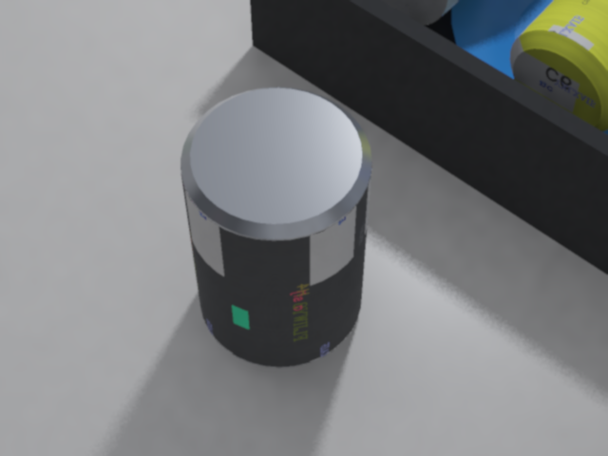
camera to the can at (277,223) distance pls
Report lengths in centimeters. Approximately 43.0 cm
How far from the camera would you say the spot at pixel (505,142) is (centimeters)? Approximately 53.3 cm
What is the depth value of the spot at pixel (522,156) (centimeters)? Approximately 53.2 cm
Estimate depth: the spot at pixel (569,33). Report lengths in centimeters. Approximately 52.2 cm
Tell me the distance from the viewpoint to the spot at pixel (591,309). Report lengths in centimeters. Approximately 53.7 cm
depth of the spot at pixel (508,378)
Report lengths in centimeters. Approximately 51.7 cm
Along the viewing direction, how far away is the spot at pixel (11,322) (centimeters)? Approximately 53.3 cm
